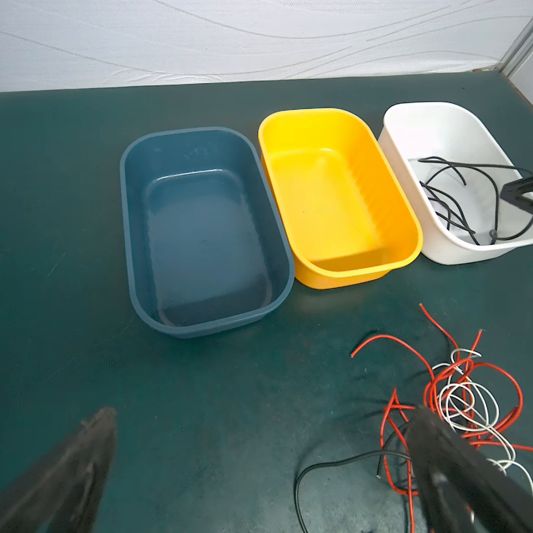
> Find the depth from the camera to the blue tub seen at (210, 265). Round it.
37 cm.
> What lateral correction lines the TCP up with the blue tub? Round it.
Left 6 cm.
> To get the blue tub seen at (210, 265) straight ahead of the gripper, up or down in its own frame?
Down.
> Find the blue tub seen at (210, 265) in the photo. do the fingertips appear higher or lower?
Lower.
